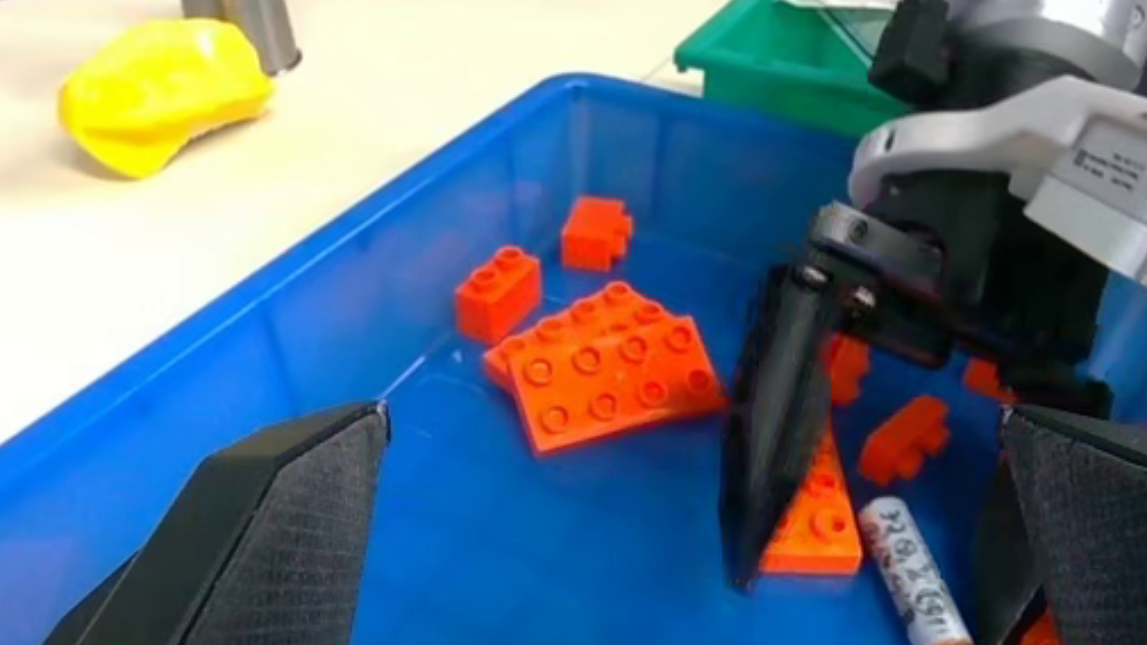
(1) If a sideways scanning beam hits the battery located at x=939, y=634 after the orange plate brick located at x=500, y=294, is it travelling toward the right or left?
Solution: right
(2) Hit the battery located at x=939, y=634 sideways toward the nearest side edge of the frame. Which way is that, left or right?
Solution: right
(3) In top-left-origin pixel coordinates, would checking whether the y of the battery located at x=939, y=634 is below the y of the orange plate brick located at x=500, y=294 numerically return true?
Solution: no
